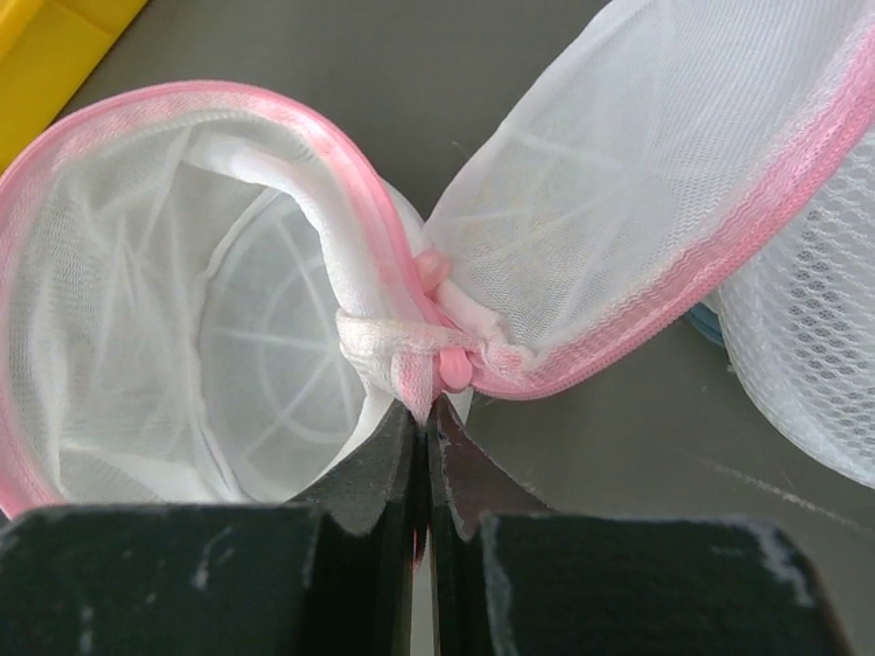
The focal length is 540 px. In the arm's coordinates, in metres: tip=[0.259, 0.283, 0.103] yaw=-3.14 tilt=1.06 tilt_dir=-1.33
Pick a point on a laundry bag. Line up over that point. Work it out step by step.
Laundry bag: pixel (205, 245)
Going straight down, the gripper lands at: (505, 406)
Gap right in the picture ≈ -0.105 m
Gap up in the picture ≈ 0.063 m
Picture right, in the arm's axes = (cos(yaw), sin(yaw)) = (cos(-3.14), sin(-3.14)) = (-1.000, -0.002)
Picture up, in the arm's axes = (-sin(yaw), cos(yaw)) = (0.002, -1.000)
Move = gap right · picture right + gap up · picture up = -0.105 · (-1.000, -0.002) + 0.063 · (0.002, -1.000) = (0.105, -0.063) m
Target = tip + move = (0.259, 0.283) + (0.105, -0.063) = (0.364, 0.220) m
Distance to move = √(0.105² + (-0.063)²) = 0.122 m
Lined up already (within 0.02 m)? 0.122 ≥ 0.02, so no
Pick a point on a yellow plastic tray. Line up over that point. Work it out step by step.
Yellow plastic tray: pixel (52, 40)
Going straight down, the gripper lands at: (505, 406)
Gap right in the picture ≈ -0.259 m
Gap up in the picture ≈ 0.210 m
Picture right, in the arm's axes = (cos(yaw), sin(yaw)) = (cos(-3.14), sin(-3.14)) = (-1.000, -0.002)
Picture up, in the arm's axes = (-sin(yaw), cos(yaw)) = (0.002, -1.000)
Move = gap right · picture right + gap up · picture up = -0.259 · (-1.000, -0.002) + 0.210 · (0.002, -1.000) = (0.259, -0.209) m
Target = tip + move = (0.259, 0.283) + (0.259, -0.209) = (0.518, 0.074) m
Distance to move = √(0.259² + (-0.209)²) = 0.333 m
Lined up already (within 0.02 m)? 0.333 ≥ 0.02, so no
